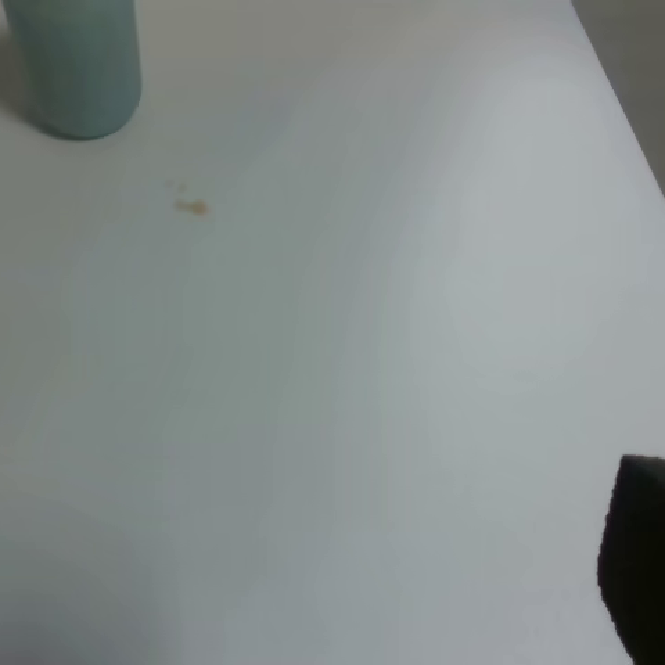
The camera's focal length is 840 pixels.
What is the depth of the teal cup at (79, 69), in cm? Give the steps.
True size ≈ 6.2 cm
Endpoints: (25, 69), (140, 69)
Size in the image = 140 − 25 = 115 px
Depth = focal length × true size / size in the image = 840 × 6.2 / 115 = 45.3 cm
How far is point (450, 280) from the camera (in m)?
0.438
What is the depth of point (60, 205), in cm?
45.9
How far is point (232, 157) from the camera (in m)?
0.484
